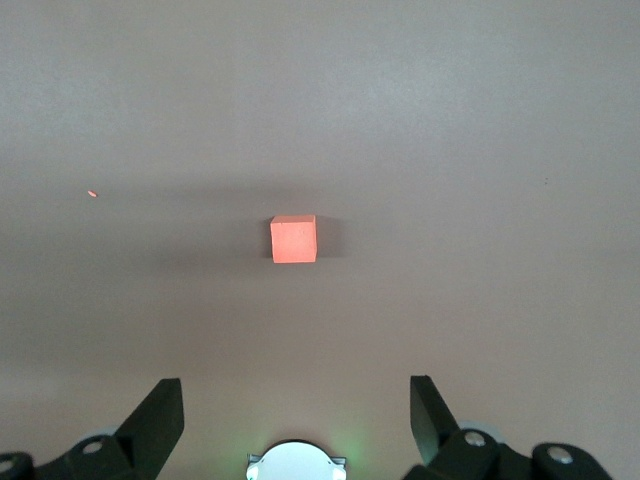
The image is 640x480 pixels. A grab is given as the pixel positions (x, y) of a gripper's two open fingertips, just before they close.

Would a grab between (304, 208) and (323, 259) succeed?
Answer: Yes

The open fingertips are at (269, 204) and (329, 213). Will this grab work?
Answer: No

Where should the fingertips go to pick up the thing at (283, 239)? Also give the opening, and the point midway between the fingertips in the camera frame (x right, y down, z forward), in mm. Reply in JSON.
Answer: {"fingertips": [[269, 238], [323, 235]], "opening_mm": 82, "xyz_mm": [-40, -7, 583]}

